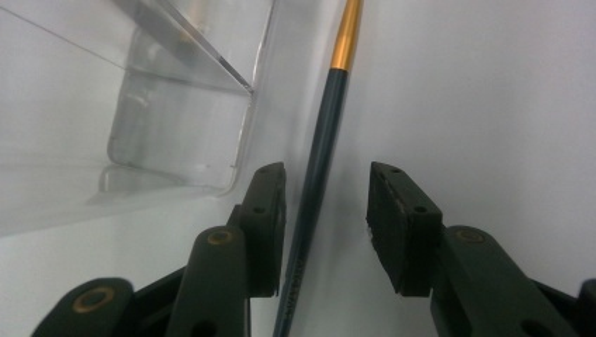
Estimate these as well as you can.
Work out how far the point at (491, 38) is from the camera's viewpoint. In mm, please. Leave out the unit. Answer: 112
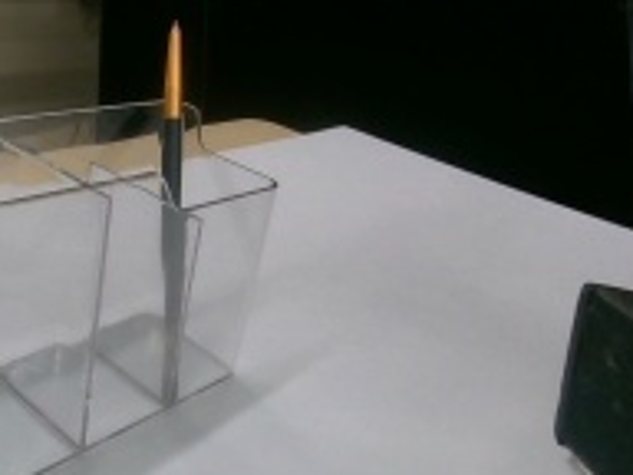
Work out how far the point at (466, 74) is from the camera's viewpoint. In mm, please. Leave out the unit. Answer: 1092
